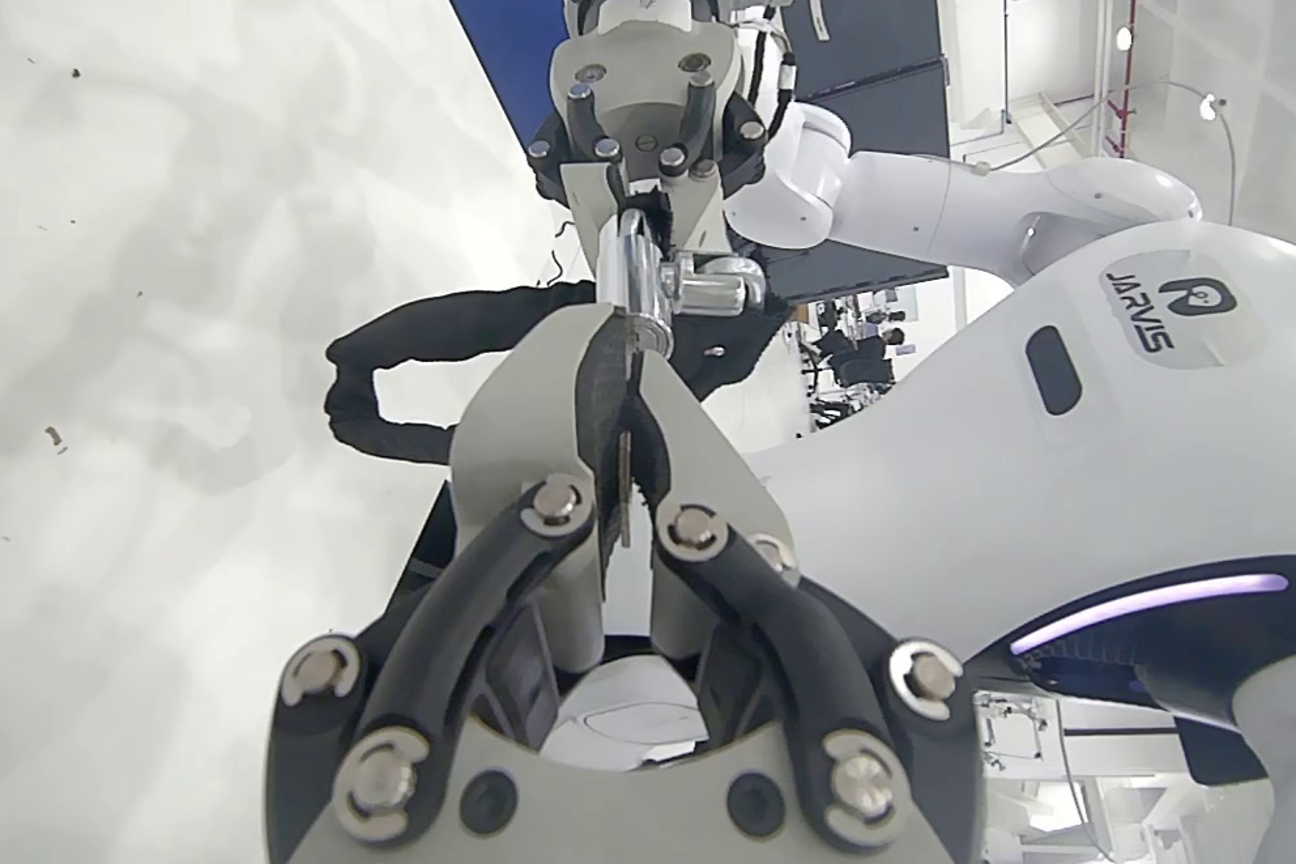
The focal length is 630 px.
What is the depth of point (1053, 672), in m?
0.364
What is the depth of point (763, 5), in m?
0.278
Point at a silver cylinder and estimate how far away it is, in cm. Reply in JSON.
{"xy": [629, 258], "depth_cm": 17.0}
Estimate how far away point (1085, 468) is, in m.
0.318
